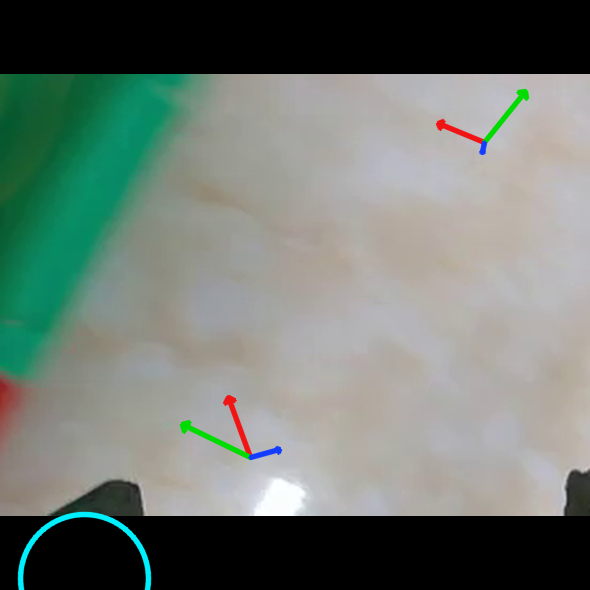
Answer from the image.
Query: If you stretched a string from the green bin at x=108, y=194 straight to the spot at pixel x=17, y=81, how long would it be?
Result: Roughly 5.8 cm in a straight line.
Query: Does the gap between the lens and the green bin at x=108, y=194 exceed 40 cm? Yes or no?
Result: no
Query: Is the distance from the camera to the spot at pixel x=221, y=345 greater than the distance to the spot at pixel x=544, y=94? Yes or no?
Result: no
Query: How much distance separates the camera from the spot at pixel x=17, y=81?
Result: Maybe 29.7 cm.
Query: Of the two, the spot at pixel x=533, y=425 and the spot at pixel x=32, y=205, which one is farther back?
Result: The spot at pixel x=533, y=425 is farther.
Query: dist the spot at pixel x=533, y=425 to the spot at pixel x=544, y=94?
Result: They're about 15.3 cm apart.
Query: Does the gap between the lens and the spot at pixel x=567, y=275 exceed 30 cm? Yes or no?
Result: yes
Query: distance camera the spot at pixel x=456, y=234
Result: Looks like 36.8 cm.
